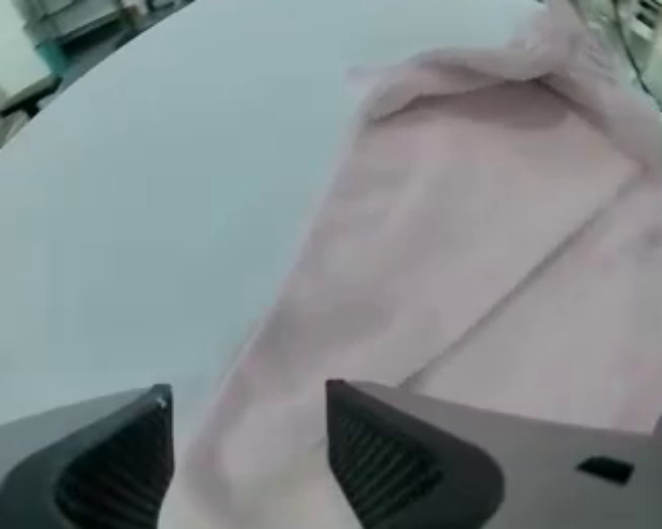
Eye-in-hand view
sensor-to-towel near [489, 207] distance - 21 cm
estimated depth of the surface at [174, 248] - 18 cm
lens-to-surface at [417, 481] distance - 7 cm
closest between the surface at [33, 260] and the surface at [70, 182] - the surface at [33, 260]
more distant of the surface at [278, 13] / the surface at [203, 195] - the surface at [278, 13]
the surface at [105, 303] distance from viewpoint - 16 cm
